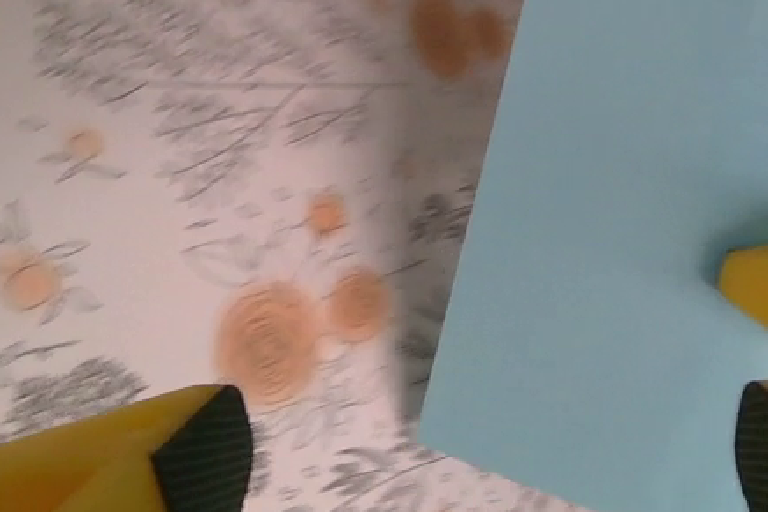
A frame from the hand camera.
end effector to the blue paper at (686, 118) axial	145 mm
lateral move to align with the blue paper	right by 68 mm
